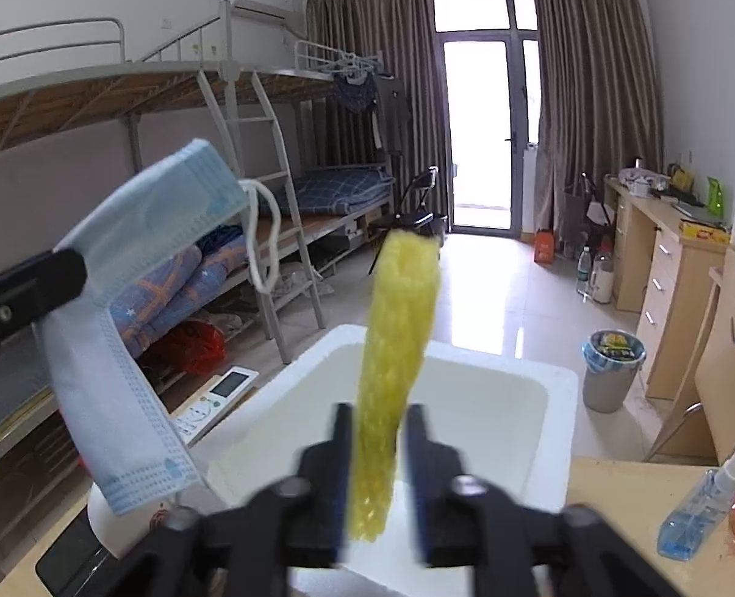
Estimate how far from the lens the remote control @ (219, 397) is. Use meters. A rough figure will do.
=> 0.4 metres.
The white foam box @ (557, 390) is how far from the camera? Use meters. A rough figure will do.
=> 0.2 metres.
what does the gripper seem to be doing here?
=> it seems to be holding a yellow, bumpy, stick-like item over a white box, maybe picking it up or putting it in.
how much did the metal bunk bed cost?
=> i can't tell the price of the bunk bed from a photo.
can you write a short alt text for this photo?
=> a gripper's view of a dorm-style room with bunk beds, desks and a glass door at the far end.
